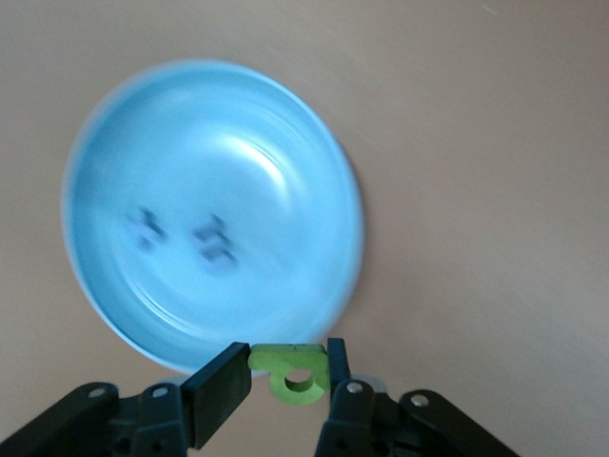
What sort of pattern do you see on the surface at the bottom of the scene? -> None, it looks plain
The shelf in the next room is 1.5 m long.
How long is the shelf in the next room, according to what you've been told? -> The shelf in the next room is 1.5 m long.
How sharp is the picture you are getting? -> It is rather blurry, especially the small pieces lying in the dish.
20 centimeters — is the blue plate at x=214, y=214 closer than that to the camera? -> no
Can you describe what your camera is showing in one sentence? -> A black gripper holds a small green piece with a round hole near a round blue dish that has two small bluish pieces in it, all above a plain beige-brown surface.
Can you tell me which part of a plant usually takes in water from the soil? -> The roots usually take in water from the soil.
